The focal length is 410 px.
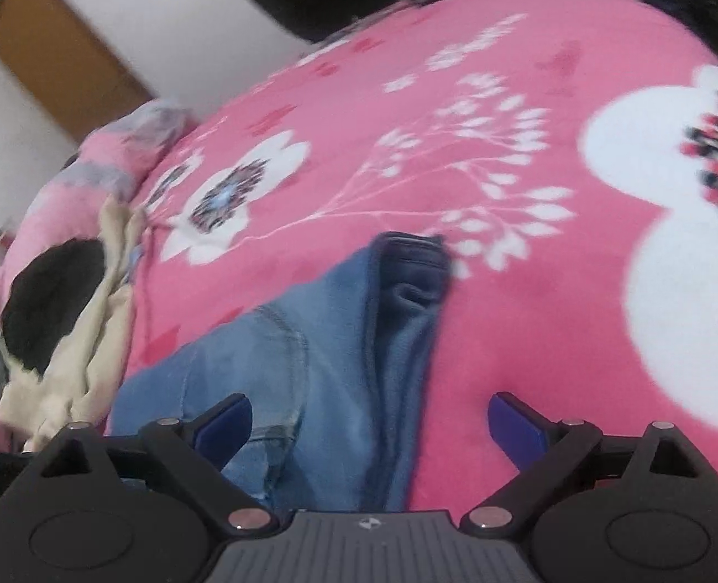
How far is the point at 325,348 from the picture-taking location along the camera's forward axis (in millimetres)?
181

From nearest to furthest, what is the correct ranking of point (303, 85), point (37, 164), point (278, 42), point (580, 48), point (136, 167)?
point (580, 48)
point (303, 85)
point (136, 167)
point (278, 42)
point (37, 164)

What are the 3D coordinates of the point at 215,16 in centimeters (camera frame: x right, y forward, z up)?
(-61.5, 140.9, 117.2)

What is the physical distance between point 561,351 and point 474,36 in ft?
1.32

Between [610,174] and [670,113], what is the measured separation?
0.07 meters

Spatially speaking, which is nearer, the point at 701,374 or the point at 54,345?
the point at 701,374

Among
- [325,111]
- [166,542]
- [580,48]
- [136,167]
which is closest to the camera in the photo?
[166,542]

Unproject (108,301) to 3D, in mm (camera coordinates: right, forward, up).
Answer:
(-305, 439, -11)

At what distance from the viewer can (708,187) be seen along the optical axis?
13.6 centimetres

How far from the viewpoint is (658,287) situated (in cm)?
13.1

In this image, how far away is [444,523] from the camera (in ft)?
0.18

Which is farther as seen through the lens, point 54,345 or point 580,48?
point 54,345

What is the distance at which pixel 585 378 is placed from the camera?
0.13 m

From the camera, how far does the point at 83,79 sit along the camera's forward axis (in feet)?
5.45

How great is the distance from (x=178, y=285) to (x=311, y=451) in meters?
0.30

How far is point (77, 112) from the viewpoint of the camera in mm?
1838

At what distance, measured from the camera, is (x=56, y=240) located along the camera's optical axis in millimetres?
691

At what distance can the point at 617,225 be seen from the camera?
15.9 centimetres

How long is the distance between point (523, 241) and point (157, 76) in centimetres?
209.5

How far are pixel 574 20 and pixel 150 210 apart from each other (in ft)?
2.45

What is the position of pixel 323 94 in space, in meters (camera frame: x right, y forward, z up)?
(-0.054, 0.558, 0.288)

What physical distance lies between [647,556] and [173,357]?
0.868ft

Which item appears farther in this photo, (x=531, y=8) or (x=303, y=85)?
(x=303, y=85)
